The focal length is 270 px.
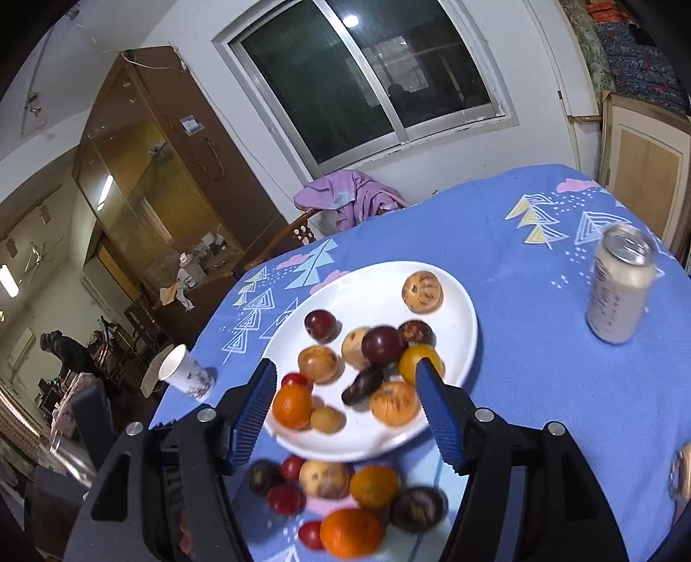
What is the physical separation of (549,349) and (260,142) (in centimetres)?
151.1

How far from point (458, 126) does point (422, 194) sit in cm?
42.7

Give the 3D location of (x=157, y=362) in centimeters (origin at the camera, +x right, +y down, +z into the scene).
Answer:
(-141.9, 50.3, 157.7)

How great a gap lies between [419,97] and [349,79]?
37.3 centimetres

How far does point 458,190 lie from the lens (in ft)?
1.54

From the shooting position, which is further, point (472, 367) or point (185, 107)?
point (185, 107)

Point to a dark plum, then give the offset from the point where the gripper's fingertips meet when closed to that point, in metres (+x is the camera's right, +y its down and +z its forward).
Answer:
[382, 345], offset (0.030, 0.007, 0.099)

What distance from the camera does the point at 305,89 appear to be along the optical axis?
1119 millimetres

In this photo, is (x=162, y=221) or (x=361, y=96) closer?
(x=361, y=96)

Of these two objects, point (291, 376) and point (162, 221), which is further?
point (162, 221)

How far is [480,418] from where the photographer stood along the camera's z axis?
0.237 ft

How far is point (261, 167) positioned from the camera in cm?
132.8

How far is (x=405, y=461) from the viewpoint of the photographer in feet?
0.62

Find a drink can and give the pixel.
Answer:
(620, 288)

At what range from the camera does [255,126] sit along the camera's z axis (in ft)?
3.82

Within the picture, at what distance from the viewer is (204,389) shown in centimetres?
38.1

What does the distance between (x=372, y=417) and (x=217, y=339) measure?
425mm

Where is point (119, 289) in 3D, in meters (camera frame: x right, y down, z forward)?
(-3.768, -0.083, 3.194)

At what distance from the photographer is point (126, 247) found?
1.46 meters
